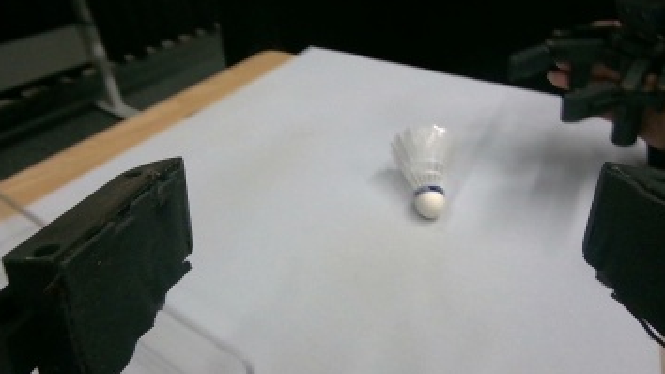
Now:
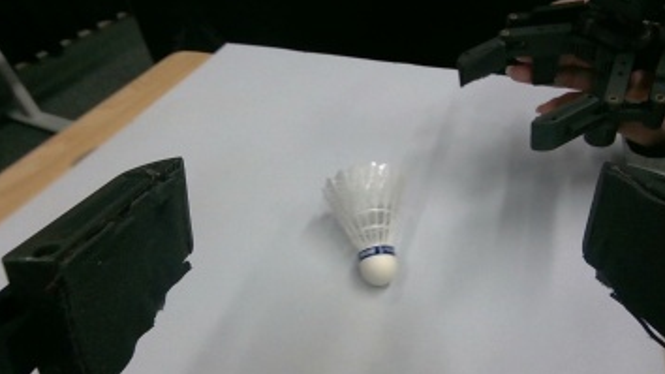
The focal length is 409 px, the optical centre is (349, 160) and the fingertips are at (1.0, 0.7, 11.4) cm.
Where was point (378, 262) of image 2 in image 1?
[431, 198]
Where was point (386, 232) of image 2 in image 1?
[439, 178]
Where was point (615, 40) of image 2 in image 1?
[634, 49]
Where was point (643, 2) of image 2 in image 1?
[656, 19]
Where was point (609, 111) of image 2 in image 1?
[624, 96]
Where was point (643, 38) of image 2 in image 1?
[657, 49]
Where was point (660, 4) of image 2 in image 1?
out of view
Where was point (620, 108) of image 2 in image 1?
[633, 94]
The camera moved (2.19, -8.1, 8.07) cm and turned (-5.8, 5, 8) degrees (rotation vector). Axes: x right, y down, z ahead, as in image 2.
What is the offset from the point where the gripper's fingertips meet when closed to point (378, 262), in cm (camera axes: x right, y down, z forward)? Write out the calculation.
Match in image 1: (431, 198)
Lens distortion: small
Corrected for the turn = (431, 198) rotated by (5.8, -5, -8) degrees = (396, 147)
Shift in y = 147 - 262 = -115 px
Pixels from centre = 147 - 160 = -13 px
Depth = (focal length * move down - pixels from centre * move ahead) / shift = (409 * (-8.1) - (-13) * 8.07) / (-115) = (-3312.9 - (-104.91)) / (-115) = -3207.99 / (-115) = 27.9 cm
Right of the camera = (x - centre x) * depth / focal length = (378 - 349) * 27.9 / 409 = 2.0 cm
Down from the camera = (y - centre y) * depth / focal length = (262 - 160) * 27.9 / 409 = 7.0 cm
Offset = (right, down, depth) - fingertips = (2.0, 7.0, 27.9) - (1.0, 0.7, 11.4) = (1.0, 6.3, 16.5) cm
Would the fingertips close on that exact spot? no
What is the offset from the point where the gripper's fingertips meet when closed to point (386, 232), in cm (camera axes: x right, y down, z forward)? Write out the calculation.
Match in image 1: (439, 178)
Lens distortion: small
Corrected for the turn = (439, 178) rotated by (5.8, -5, -8) degrees = (401, 127)
Shift in y = 127 - 232 = -105 px
Pixels from centre = 127 - 160 = -33 px
Depth = (focal length * move down - pixels from centre * move ahead) / shift = (409 * (-8.1) - (-33) * 8.07) / (-105) = (-3312.9 - (-266.31)) / (-105) = -3046.59 / (-105) = 29.0 cm
Right of the camera = (x - centre x) * depth / focal length = (386 - 349) * 29.0 / 409 = 2.6 cm
Down from the camera = (y - centre y) * depth / focal length = (232 - 160) * 29.0 / 409 = 5.1 cm
Offset = (right, down, depth) - fingertips = (2.6, 5.1, 29.0) - (1.0, 0.7, 11.4) = (1.6, 4.4, 17.6) cm
Would the fingertips close on that exact spot? no
